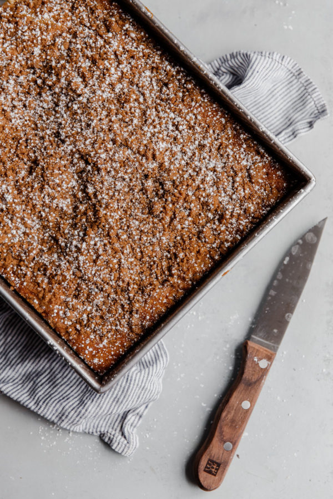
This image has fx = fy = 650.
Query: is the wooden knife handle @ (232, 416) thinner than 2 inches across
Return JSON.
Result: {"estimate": true}
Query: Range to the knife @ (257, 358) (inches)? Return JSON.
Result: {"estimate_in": 19.6}
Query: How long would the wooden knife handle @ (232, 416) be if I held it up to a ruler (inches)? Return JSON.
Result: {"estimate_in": 4.7}
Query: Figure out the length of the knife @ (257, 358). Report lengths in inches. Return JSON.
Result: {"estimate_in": 9.0}
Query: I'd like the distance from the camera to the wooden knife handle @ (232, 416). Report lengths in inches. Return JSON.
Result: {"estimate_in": 19.6}
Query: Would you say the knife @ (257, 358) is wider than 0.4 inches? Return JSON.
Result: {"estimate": true}
